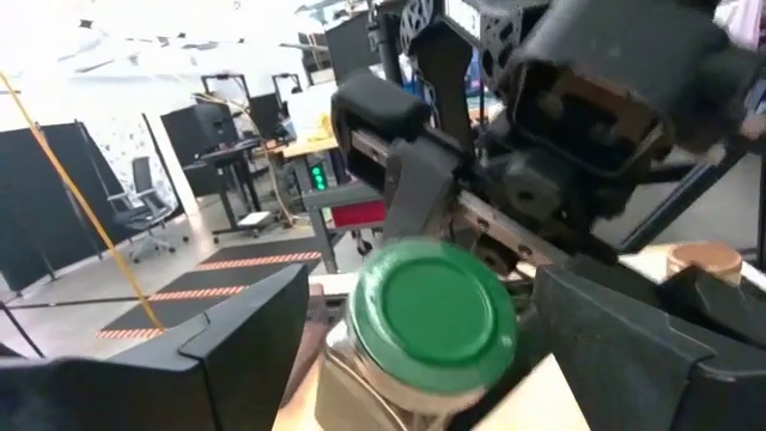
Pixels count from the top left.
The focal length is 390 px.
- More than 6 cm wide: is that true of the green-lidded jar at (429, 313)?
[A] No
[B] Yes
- A
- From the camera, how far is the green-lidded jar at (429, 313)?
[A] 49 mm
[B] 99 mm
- B
